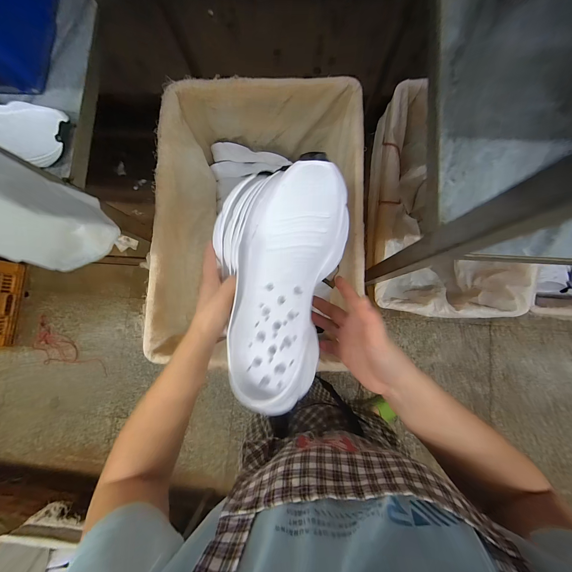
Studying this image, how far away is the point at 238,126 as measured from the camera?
72.2 centimetres

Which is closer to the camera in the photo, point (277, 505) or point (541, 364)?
point (277, 505)

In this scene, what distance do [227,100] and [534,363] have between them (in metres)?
1.671

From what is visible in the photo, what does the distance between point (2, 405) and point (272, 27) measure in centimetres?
230.3

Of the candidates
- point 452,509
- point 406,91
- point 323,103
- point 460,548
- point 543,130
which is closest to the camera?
point 460,548

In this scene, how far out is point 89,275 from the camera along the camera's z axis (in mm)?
1419

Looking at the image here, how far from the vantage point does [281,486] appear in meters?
0.231

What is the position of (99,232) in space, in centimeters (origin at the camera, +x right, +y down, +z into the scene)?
(-24.4, -7.0, 34.4)

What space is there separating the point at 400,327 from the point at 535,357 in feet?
2.066

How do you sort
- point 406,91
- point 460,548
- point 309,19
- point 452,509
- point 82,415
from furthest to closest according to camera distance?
1. point 82,415
2. point 309,19
3. point 406,91
4. point 452,509
5. point 460,548

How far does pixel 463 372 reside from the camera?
1.273m

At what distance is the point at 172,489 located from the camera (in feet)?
4.060

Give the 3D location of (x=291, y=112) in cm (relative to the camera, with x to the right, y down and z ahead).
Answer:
(1.4, -44.6, 67.6)

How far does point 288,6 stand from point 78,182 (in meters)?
1.106

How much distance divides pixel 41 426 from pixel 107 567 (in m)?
1.766

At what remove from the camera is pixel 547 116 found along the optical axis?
1.320ft

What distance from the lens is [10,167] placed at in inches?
12.23

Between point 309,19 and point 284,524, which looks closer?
point 284,524

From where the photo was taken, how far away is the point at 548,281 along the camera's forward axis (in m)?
0.984

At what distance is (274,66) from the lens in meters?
1.097

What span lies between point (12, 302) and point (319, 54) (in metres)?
1.966

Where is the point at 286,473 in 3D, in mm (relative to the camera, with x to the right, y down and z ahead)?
(0, 174, 244)
